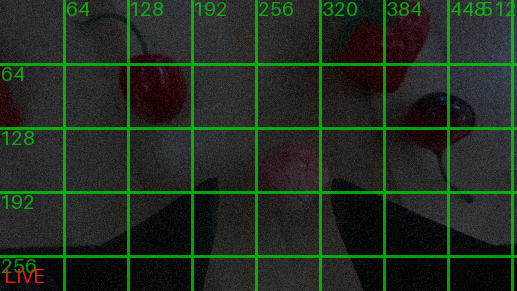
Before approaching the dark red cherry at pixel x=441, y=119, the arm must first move 6.1cm to the right and 2.9cm up.
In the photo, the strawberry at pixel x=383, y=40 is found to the right of the gripper.
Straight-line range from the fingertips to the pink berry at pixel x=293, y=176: 1.7cm.
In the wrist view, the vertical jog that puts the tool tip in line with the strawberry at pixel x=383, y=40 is 5.8cm up.
